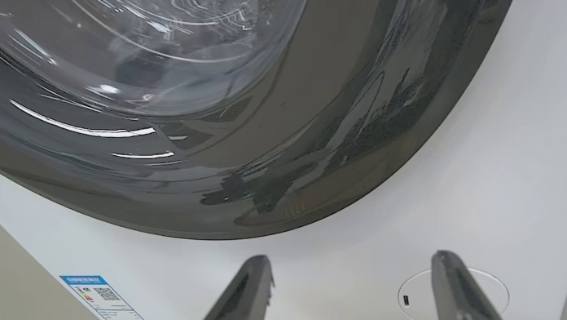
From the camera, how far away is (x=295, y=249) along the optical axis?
0.355m

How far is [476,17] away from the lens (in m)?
0.173

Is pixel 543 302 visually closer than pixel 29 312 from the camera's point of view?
Yes

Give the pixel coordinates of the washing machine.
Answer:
[516, 147]

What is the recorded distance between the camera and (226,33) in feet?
0.865

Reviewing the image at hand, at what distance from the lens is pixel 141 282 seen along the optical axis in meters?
0.466

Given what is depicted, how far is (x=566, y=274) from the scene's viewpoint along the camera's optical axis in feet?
0.968

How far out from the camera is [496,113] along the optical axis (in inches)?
9.06

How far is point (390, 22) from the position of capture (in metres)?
0.190

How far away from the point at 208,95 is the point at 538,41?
0.198 meters

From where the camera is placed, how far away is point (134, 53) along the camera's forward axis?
11.75 inches

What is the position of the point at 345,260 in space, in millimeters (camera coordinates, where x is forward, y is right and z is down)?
(347, 56, 91)

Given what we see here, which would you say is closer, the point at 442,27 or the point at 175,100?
the point at 442,27

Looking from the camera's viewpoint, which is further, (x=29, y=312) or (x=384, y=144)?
(x=29, y=312)

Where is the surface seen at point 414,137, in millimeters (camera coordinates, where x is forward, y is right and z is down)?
(217, 73, -12)

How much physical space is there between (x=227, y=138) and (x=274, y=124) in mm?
37

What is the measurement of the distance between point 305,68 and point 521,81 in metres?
0.124

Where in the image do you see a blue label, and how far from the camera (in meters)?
(103, 300), 0.521 meters

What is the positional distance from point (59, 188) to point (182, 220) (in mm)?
103
